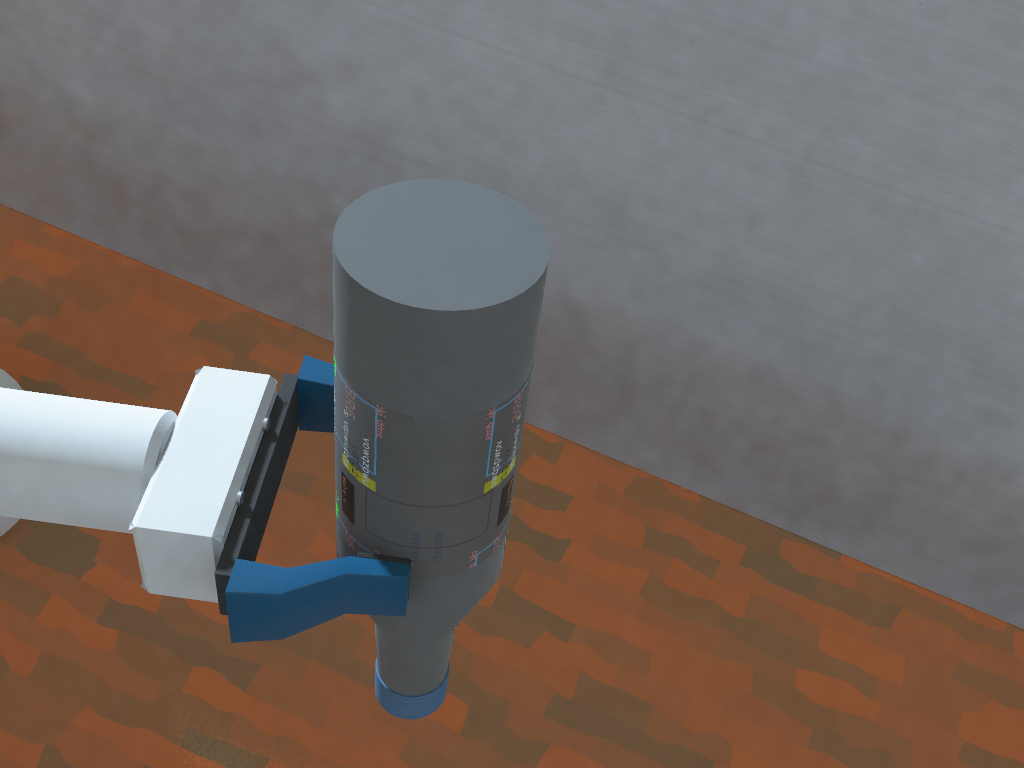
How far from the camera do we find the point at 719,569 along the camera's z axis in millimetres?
684

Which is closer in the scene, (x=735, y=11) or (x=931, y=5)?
(x=931, y=5)

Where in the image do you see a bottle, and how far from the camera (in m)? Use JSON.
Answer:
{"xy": [431, 404], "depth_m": 0.316}

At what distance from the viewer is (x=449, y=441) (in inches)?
12.89

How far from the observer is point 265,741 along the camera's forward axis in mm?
627

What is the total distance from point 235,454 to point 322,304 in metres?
0.664

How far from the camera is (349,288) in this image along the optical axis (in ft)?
0.992

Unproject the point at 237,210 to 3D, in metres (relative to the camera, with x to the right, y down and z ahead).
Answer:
(-0.231, -0.146, 0.956)

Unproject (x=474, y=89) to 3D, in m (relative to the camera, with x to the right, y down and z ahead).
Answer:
(-0.023, -0.182, 0.702)

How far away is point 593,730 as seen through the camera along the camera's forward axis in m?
0.636

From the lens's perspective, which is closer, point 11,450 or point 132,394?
point 11,450

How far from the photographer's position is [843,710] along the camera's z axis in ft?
2.119

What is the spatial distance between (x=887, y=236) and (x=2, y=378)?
0.534m

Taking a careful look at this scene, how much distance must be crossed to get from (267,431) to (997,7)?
37.1 centimetres

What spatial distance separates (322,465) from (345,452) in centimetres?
36.6

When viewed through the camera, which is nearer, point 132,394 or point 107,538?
point 107,538

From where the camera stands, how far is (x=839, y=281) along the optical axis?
70.5 cm

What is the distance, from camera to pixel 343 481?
36.1cm
